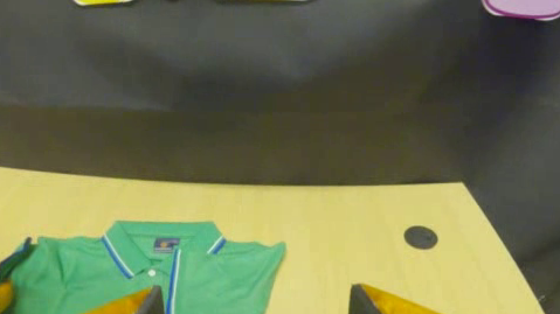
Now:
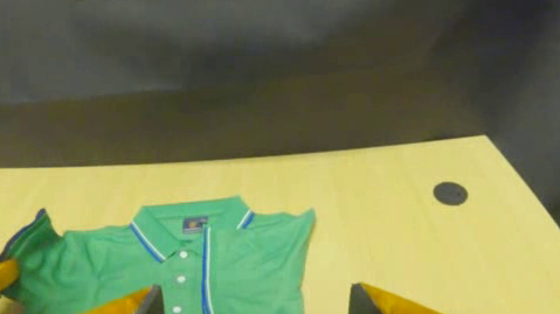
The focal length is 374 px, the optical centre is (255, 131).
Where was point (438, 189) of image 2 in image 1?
[409, 232]
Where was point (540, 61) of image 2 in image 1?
[525, 112]
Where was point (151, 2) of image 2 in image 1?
[149, 21]
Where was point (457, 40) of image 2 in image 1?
[445, 87]
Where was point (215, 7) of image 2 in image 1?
[211, 33]
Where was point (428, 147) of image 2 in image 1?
[404, 190]
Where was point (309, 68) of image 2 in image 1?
[295, 102]
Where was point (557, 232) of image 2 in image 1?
[522, 281]
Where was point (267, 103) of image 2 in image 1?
[250, 132]
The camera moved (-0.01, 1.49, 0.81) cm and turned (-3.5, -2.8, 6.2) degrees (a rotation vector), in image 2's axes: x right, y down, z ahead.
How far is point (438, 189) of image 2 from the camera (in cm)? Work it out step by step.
Match in image 1: (409, 232)
Lens distortion: too large to triangulate
Depth ≈ 53.4 cm
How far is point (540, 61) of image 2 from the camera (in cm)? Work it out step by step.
Match in image 1: (525, 112)
Lens distortion: too large to triangulate
Depth ≈ 48.1 cm
